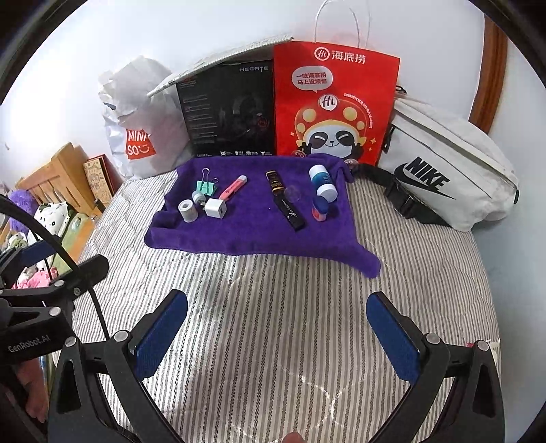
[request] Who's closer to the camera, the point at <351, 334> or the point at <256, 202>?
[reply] The point at <351, 334>
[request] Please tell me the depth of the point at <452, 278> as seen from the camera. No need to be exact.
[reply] About 267 millimetres
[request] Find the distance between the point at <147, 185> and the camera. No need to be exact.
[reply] About 450 millimetres
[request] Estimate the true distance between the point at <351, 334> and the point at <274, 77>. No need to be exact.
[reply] About 432 millimetres
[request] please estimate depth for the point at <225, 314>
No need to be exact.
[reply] About 264 millimetres
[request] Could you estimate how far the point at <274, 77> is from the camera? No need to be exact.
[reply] About 304 millimetres
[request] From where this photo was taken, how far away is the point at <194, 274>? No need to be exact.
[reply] About 303 millimetres
